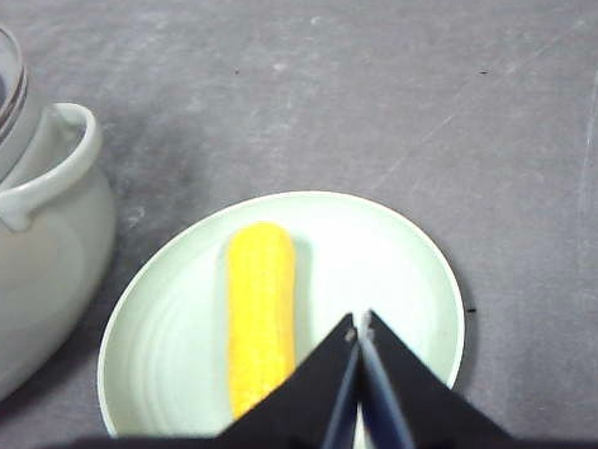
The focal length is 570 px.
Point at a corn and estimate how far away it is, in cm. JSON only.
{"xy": [262, 250], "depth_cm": 33.4}
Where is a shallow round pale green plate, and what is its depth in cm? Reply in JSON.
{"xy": [366, 259], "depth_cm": 36.6}
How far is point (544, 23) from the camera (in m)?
0.542
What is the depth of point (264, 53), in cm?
55.4
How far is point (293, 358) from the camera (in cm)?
30.2
